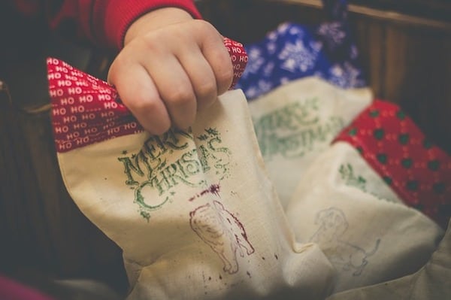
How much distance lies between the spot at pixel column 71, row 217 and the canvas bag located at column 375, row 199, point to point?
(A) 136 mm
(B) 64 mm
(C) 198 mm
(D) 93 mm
(C)
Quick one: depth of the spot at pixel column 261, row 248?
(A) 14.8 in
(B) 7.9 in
(A)
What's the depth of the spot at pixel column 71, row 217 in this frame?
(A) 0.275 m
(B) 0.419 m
(B)
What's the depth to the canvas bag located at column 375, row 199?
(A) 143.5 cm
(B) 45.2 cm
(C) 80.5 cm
(B)
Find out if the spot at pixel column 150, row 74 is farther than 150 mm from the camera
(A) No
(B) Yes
(B)
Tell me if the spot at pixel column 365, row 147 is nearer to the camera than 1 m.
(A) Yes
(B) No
(A)
